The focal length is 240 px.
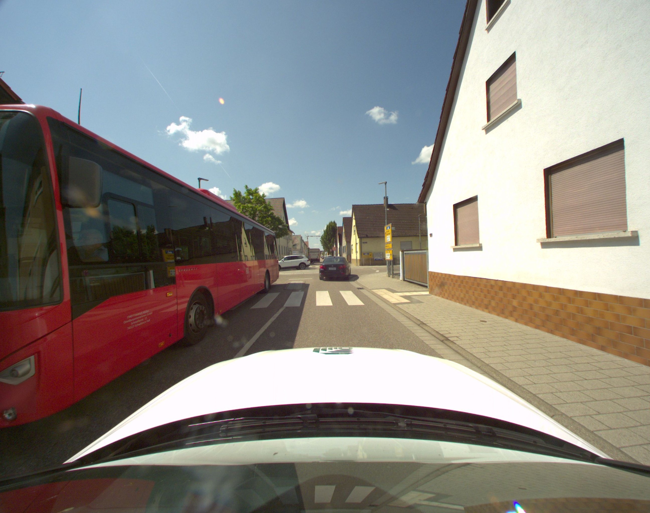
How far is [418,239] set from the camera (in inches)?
1303

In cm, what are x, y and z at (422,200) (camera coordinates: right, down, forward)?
(345, -199, 900)

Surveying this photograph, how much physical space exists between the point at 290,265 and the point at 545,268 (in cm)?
2313

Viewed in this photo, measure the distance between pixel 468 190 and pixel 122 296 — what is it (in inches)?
288

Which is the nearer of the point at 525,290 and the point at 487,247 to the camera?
the point at 525,290

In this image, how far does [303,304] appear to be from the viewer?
25.3ft

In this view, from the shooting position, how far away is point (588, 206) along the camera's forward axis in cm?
364

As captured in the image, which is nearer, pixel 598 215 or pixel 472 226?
pixel 598 215

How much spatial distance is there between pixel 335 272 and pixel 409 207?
26.4 meters

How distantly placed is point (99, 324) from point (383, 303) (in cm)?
663

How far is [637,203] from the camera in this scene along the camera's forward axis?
305cm

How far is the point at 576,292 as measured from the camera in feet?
12.3

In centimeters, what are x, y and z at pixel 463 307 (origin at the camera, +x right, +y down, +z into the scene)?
(357, 137, 649)

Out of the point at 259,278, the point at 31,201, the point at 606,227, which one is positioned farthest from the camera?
the point at 259,278

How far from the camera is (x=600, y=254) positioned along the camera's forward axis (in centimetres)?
345

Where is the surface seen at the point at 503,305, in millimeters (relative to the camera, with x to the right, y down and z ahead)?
(3753, 1069, 5237)

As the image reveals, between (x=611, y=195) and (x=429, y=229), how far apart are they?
5.33m

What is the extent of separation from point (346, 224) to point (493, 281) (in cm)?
4403

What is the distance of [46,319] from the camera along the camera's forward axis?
201 cm

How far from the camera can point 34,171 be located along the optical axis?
2.08m

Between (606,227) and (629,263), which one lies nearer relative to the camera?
(629,263)

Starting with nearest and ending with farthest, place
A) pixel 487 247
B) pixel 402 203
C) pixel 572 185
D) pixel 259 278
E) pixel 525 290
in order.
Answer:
pixel 572 185
pixel 525 290
pixel 487 247
pixel 259 278
pixel 402 203

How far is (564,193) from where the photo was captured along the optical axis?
399cm
